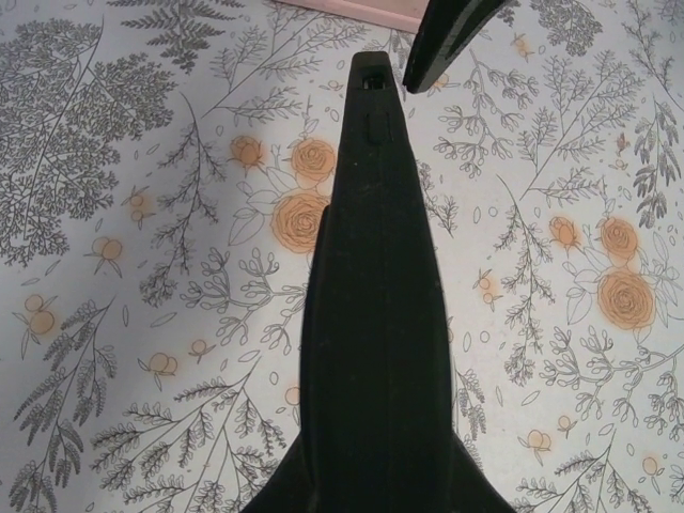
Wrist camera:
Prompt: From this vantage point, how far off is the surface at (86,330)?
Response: 238 mm

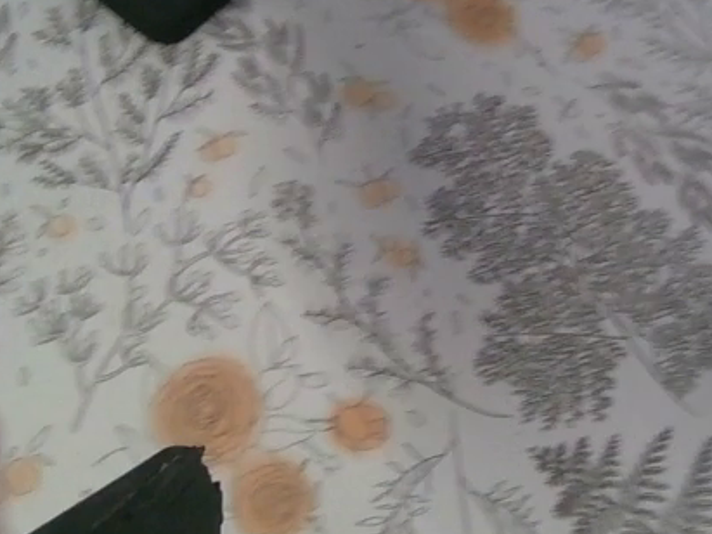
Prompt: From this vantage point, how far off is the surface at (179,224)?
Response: 312 mm

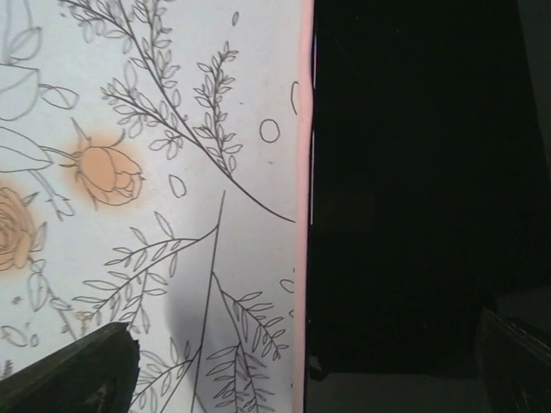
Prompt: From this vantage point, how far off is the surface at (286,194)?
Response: 105 mm

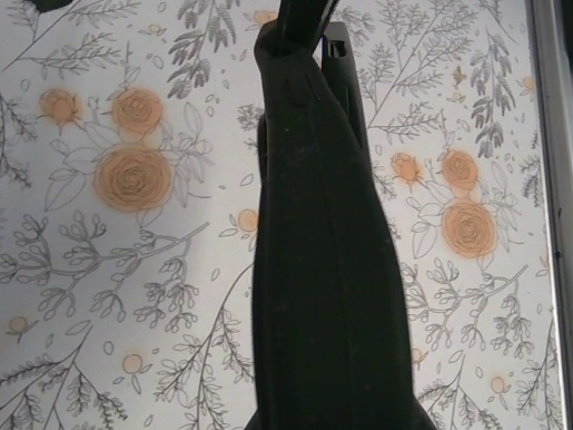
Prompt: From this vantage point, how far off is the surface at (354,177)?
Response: 69 mm

